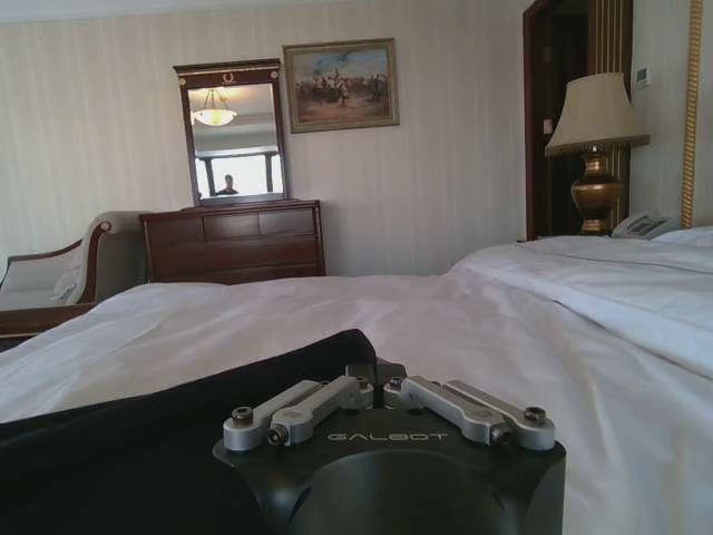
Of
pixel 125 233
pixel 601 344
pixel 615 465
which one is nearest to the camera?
pixel 615 465

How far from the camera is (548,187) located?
316.6 cm

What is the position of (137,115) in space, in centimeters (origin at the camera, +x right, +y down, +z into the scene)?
(-154.3, -112.0, 313.0)

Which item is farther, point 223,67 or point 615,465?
point 223,67

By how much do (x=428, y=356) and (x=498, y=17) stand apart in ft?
11.021

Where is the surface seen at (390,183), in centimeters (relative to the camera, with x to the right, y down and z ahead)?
(29.5, -65.3, 327.9)

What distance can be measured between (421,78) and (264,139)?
1.233 m

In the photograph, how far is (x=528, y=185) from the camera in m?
3.225

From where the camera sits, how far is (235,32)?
3083 mm

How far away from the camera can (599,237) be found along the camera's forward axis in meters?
1.287

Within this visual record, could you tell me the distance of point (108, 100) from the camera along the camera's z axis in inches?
122.29

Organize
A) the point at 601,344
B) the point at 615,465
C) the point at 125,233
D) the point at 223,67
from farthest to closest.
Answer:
the point at 223,67, the point at 125,233, the point at 601,344, the point at 615,465

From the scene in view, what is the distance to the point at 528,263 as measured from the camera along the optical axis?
3.404 feet

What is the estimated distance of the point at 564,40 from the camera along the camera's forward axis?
9.776 ft

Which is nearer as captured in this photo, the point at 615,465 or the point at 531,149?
the point at 615,465

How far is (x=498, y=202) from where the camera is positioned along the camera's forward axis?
3326 millimetres

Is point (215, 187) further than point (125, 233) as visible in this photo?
Yes

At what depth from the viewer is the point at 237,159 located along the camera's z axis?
10.420ft

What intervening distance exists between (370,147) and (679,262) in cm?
264.5

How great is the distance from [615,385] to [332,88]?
10.090 ft

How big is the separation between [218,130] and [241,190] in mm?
445

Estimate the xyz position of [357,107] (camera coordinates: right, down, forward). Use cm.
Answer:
(4.3, -119.1, 318.4)

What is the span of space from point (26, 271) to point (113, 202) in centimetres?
79.4
